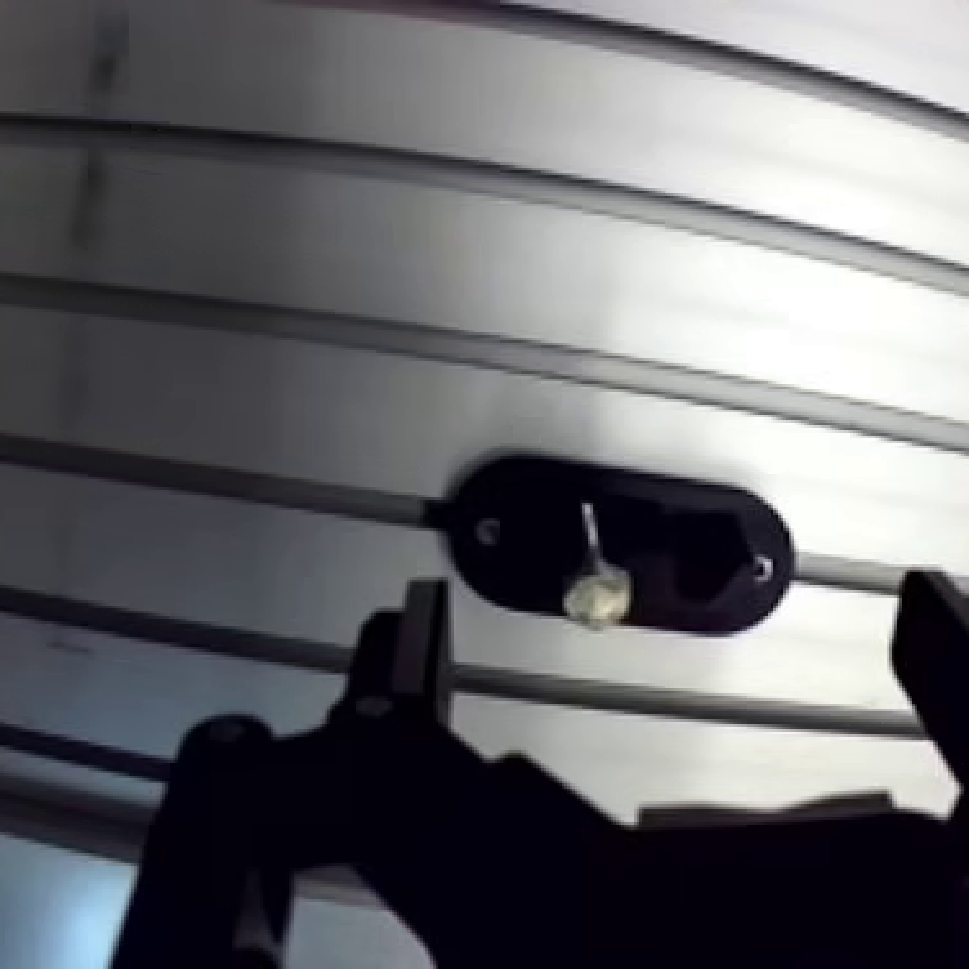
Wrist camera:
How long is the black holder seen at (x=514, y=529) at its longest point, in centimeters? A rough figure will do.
11 cm
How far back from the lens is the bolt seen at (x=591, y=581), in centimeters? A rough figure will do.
25 cm
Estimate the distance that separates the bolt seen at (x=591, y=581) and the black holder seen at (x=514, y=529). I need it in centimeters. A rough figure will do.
4 cm
